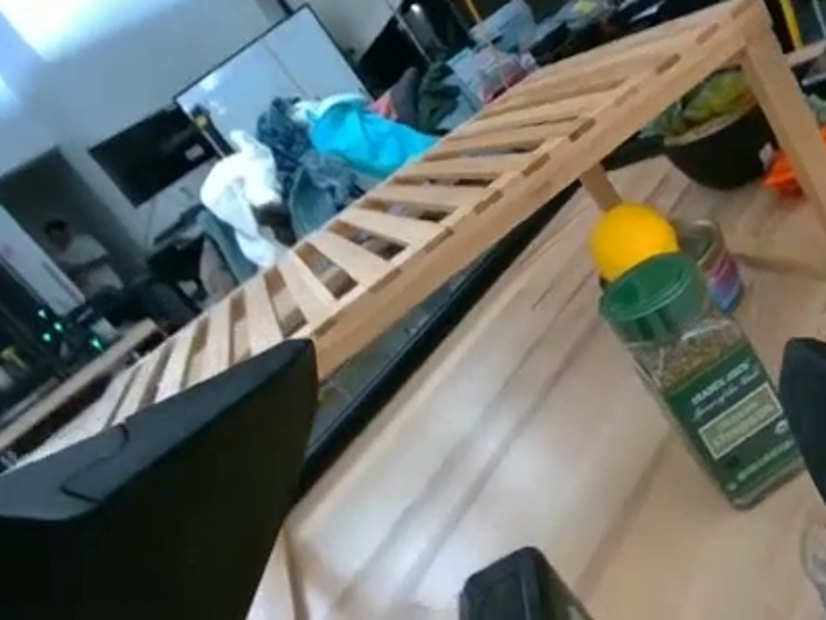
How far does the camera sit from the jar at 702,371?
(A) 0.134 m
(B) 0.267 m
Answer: B
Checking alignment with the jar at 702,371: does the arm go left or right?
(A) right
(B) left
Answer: A
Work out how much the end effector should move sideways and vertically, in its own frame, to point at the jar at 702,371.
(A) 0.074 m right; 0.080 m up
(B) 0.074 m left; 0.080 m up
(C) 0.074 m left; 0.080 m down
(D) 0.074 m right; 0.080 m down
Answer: D
